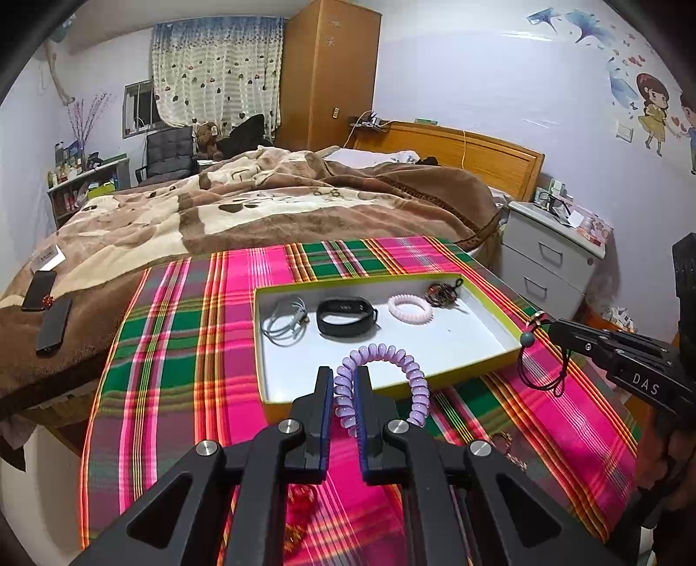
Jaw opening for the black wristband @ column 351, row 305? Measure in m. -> 0.069 m
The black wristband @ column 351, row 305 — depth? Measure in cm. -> 30.8 cm
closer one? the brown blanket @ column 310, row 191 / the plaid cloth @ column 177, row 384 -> the plaid cloth
